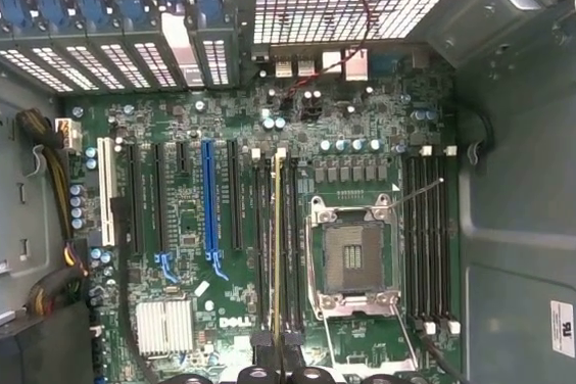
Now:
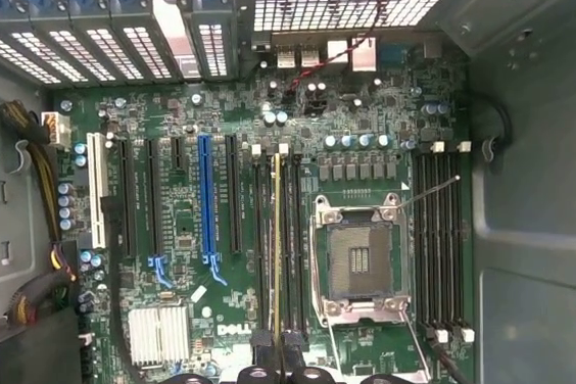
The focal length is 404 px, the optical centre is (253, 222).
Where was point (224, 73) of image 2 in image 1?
[225, 81]
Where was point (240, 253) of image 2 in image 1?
[241, 250]
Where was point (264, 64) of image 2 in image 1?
[263, 73]
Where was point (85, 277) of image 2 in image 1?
[95, 273]
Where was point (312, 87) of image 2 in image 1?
[308, 94]
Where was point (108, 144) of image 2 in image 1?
[117, 148]
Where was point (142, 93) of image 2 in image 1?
[149, 100]
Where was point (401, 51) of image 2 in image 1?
[392, 61]
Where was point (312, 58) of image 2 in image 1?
[307, 68]
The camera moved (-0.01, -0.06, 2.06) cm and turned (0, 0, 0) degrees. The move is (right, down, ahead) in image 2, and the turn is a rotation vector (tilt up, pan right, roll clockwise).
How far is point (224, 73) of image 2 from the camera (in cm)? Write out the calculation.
In image 1: (225, 81)
Lens distortion: small
Without the rotation = (225, 81) rotated by (0, 0, 0) degrees = (225, 81)
Shift in y = 81 - 73 = 8 px, too small to triangulate
Estimated depth ~ 29.3 cm
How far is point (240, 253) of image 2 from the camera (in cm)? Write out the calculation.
In image 1: (241, 250)
Lens distortion: small
Without the rotation = (241, 250) rotated by (0, 0, 0) degrees = (241, 250)
Shift in y = 250 - 253 = -3 px, too small to triangulate
Estimated depth ~ 31.3 cm
